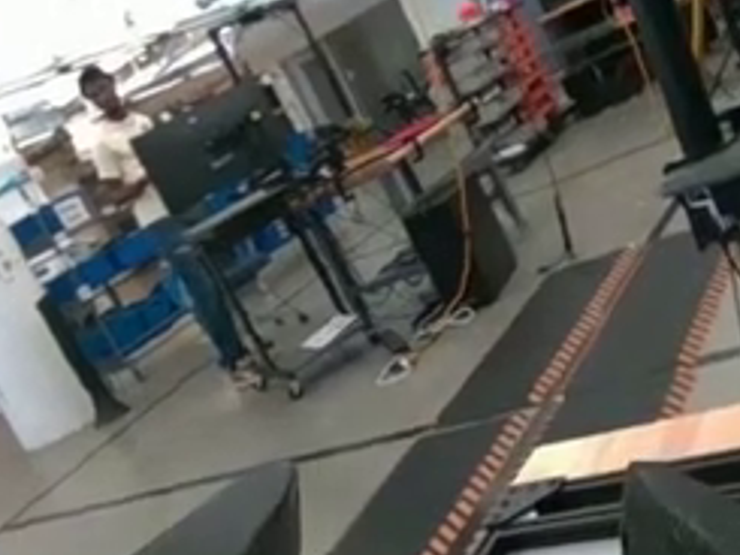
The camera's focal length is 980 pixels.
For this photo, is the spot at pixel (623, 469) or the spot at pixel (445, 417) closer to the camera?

spot at pixel (623, 469)

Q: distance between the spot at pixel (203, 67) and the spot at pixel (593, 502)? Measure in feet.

17.3

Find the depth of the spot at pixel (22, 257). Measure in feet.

18.7

